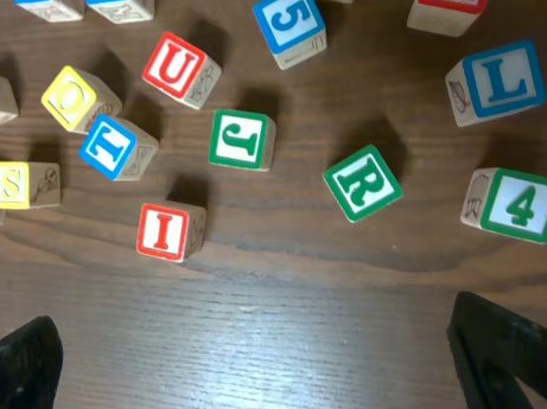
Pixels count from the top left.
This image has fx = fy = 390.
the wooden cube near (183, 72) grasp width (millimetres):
38
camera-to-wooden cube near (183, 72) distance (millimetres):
214
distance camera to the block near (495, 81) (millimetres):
178
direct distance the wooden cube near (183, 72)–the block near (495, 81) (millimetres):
156
